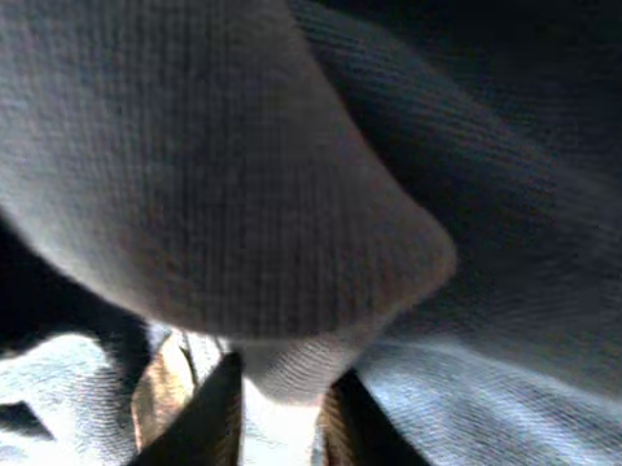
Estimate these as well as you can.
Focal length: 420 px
### Between point (x=320, y=123) and point (x=600, y=363), how much farther out is the latter?
2.8 cm.

### Taking 13 cm as the threshold, is point (x=449, y=108) beyond it from the camera?
No.

### What's the distance from my viewpoint to point (x=214, y=102)?
5.6 cm.

### camera to point (x=227, y=332) distance pls
6.6 cm.

